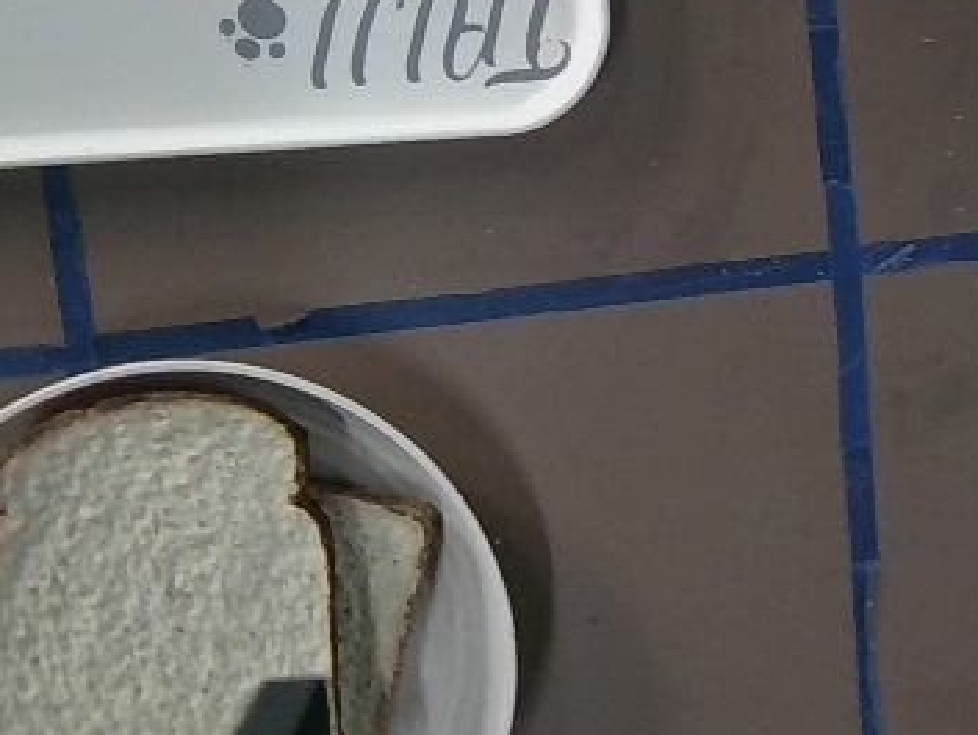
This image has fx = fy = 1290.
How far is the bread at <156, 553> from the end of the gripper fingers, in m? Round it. 0.27 m.
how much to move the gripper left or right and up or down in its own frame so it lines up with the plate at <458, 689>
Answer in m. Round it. Left by 0.07 m and down by 0.12 m.
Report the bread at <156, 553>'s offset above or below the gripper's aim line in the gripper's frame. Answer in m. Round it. Down by 0.06 m.
